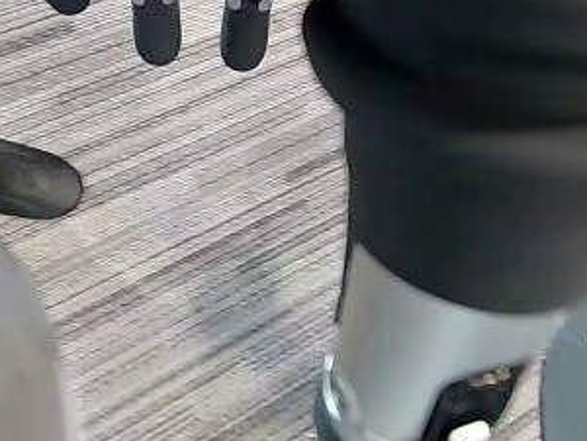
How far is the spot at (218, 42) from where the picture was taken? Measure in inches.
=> 22.8 inches.
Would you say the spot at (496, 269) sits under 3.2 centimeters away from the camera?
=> No.
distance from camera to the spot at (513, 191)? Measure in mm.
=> 66 millimeters.
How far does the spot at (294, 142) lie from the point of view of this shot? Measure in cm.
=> 62.2 centimeters.
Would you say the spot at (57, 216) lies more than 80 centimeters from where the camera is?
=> No.
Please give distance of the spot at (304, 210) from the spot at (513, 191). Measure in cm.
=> 56.4 centimeters.
